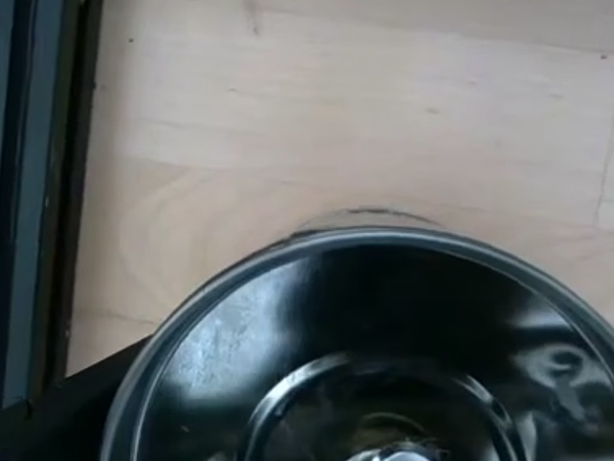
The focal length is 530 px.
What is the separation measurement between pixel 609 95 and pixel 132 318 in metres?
0.15

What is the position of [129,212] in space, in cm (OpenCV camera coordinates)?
(-5.3, -0.5, 15.9)

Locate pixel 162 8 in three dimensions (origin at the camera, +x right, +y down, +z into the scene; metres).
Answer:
(-0.041, -0.063, 0.154)

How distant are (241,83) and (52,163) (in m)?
0.06

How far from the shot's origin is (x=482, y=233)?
0.15 meters

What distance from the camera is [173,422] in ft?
0.24

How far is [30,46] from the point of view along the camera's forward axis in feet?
0.47

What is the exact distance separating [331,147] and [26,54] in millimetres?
86

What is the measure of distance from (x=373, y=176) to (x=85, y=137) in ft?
0.28

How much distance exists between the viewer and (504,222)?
148 millimetres

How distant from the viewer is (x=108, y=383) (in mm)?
80

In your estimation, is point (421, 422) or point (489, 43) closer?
point (421, 422)

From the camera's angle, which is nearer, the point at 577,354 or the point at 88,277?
the point at 577,354

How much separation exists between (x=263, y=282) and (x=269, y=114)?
86mm

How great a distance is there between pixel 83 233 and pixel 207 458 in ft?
0.35

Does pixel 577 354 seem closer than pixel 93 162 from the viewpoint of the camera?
Yes

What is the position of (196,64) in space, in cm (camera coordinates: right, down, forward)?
(-3.2, -4.8, 15.4)

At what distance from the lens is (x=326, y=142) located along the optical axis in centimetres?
15.2

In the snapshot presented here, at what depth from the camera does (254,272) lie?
7.7 centimetres

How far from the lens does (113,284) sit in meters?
0.16

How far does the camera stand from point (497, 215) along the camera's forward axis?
0.485 ft
